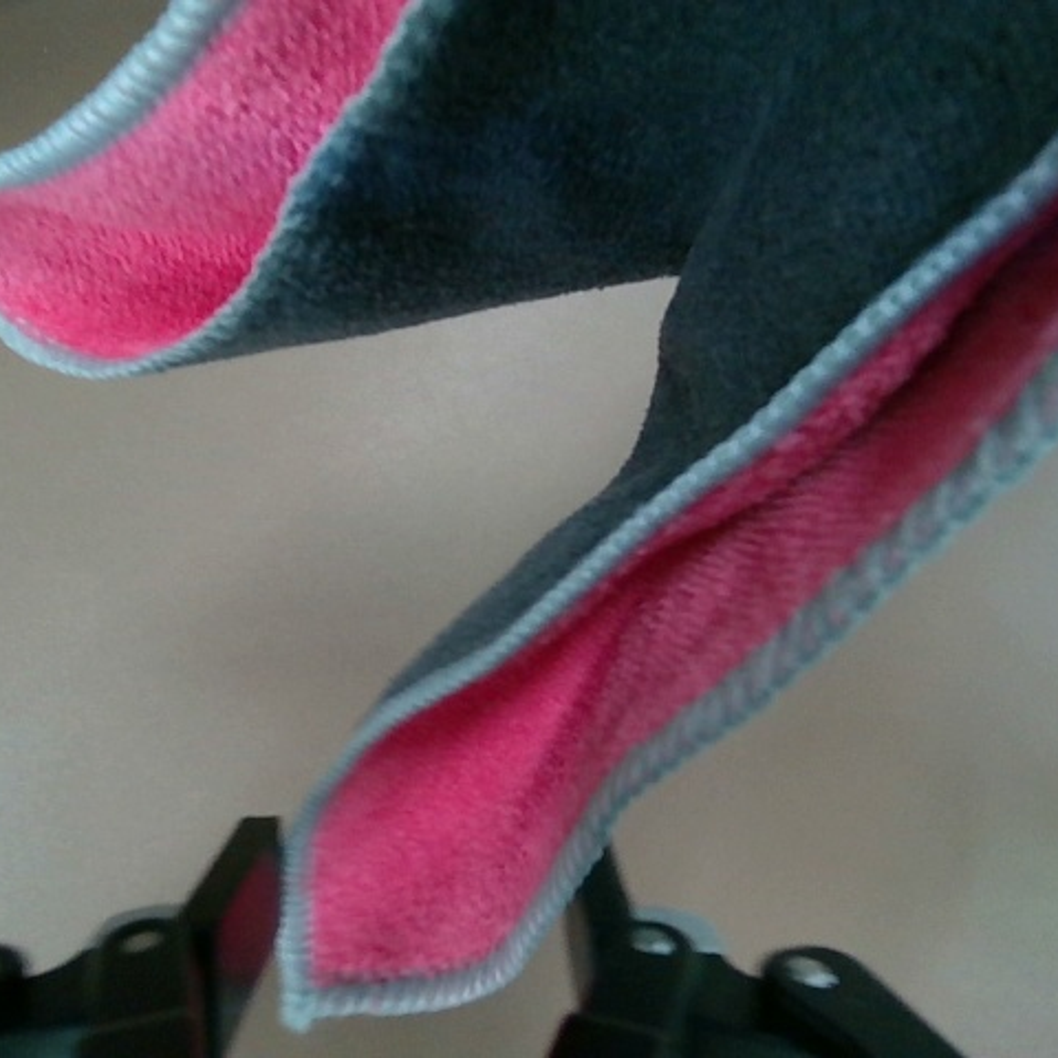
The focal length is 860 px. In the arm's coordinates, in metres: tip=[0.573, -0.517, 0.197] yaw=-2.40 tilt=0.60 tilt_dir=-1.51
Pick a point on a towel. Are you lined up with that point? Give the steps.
Towel: at (450, 884)
Where the gripper would land if lowered straight down: (422, 861)
Gap right in the image: about 0.004 m
Gap up in the image: about -0.004 m
Image right, in the arm's axes = (cos(yaw), sin(yaw)) = (cos(-2.40), sin(-2.40)) = (-0.737, -0.675)
Image up, in the arm's axes = (-sin(yaw), cos(yaw)) = (0.675, -0.737)
Move = gap right * image right + gap up * image up = 0.004 * (-0.737, -0.675) + (-0.004) * (0.675, -0.737) = (-0.006, 0.000) m
Target = tip + move = (0.573, -0.517) + (-0.006, 0.000) = (0.567, -0.517) m
Distance to move = sqrt((-0.006)^2 + 0.000^2) = 0.006 m
Lined up (within 0.02 m)? 0.006 < 0.02, so yes
